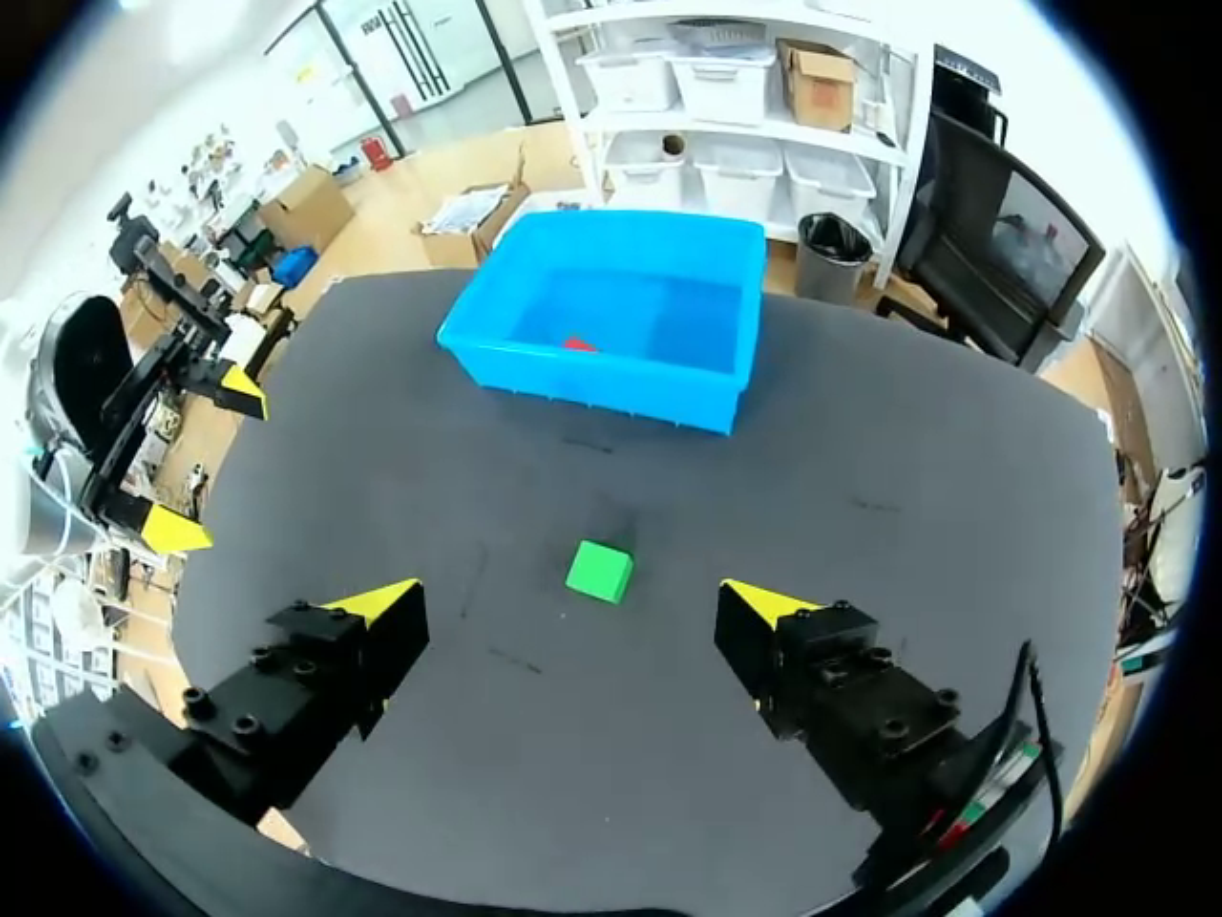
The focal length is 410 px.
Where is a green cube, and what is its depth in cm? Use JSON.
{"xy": [600, 572], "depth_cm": 22.4}
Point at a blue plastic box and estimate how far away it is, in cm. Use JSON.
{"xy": [621, 310], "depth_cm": 34.4}
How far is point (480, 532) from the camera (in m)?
0.284
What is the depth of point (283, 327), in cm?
173.9
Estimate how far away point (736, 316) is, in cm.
31.2
